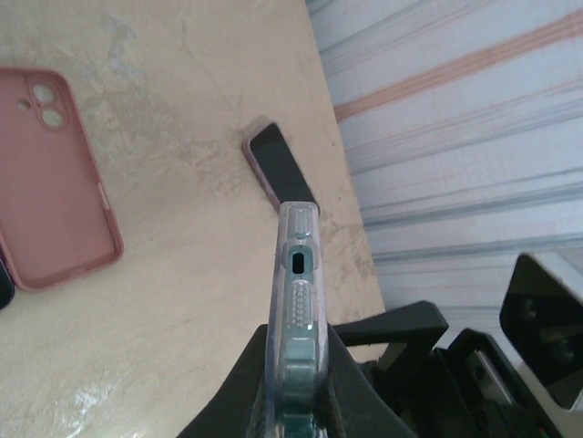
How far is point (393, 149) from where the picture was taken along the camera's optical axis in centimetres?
64.4

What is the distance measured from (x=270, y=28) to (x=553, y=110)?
42.3 cm

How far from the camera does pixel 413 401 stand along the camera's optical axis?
186 millimetres

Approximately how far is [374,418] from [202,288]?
30.4cm

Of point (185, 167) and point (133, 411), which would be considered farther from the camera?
point (185, 167)

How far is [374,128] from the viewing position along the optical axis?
653 millimetres

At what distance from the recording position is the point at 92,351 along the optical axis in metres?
0.257

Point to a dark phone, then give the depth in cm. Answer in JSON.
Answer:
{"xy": [278, 169], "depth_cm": 45.0}

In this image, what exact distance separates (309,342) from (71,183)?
259 mm

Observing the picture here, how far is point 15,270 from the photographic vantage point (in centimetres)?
22.5

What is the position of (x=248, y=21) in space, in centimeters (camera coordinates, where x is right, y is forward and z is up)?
(-5.2, 46.4, 25.7)

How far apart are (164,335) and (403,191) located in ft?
1.624

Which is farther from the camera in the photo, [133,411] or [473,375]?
[133,411]

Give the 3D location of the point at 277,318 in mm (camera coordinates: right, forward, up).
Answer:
(-2, 75, -21)

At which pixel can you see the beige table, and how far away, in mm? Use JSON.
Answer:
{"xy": [182, 274], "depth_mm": 329}

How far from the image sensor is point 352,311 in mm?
563

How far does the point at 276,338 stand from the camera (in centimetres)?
7.1

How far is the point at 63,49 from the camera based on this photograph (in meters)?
0.274

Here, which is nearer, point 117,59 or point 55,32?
point 55,32
